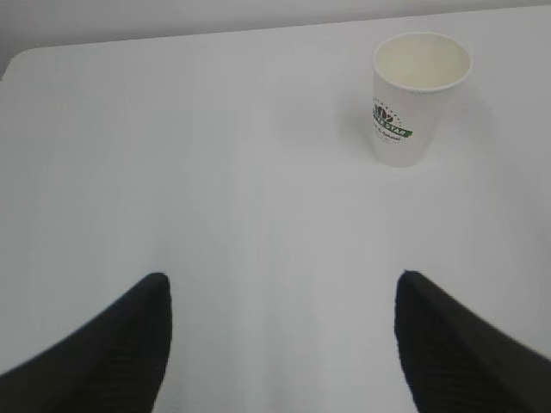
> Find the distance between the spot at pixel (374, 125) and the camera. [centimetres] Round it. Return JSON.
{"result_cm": 44}
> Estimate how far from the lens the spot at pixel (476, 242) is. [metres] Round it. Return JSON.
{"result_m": 0.39}
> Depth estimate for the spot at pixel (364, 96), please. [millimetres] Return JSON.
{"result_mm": 528}
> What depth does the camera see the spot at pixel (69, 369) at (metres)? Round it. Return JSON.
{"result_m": 0.07}
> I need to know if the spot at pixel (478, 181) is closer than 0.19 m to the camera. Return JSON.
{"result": false}
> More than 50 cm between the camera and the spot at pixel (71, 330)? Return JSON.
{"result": false}
